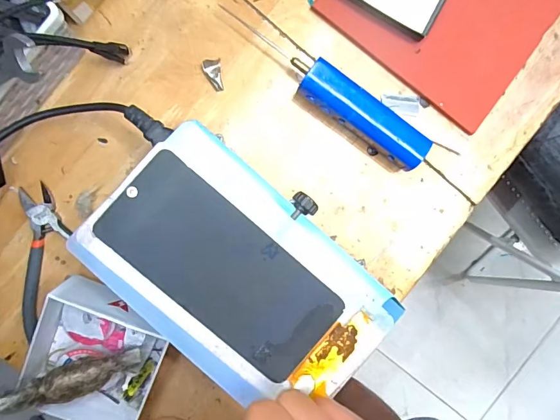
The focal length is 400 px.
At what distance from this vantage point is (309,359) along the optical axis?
0.832 ft

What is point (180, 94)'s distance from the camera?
36.8 cm

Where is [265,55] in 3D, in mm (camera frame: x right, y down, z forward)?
(-13, -143, 372)

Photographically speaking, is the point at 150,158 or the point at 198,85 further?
the point at 198,85

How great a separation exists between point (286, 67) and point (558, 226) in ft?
1.572

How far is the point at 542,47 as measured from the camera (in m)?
0.397

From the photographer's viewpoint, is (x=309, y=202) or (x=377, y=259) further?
(x=377, y=259)

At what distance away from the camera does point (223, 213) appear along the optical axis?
24.5 centimetres

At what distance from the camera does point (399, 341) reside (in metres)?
1.142

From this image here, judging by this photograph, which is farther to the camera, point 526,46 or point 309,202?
point 526,46

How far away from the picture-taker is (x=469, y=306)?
1.143 m

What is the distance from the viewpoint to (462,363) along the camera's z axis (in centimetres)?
115.3

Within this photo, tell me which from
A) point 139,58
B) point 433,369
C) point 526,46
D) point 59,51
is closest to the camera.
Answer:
point 59,51

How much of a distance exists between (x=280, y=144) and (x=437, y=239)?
181 mm

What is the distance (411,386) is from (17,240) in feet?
3.604

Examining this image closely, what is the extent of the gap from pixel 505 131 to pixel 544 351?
3.470 ft

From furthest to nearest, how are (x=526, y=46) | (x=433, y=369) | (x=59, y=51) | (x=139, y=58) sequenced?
1. (x=433, y=369)
2. (x=526, y=46)
3. (x=139, y=58)
4. (x=59, y=51)

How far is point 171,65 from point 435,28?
0.248 meters

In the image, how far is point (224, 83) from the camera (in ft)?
1.213

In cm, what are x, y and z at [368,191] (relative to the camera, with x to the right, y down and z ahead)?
(8.6, -1.8, 39.2)

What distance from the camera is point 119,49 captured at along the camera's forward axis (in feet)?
1.105

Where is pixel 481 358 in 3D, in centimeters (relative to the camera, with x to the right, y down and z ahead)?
(58.1, 42.7, 115.8)

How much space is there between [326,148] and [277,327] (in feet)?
0.638
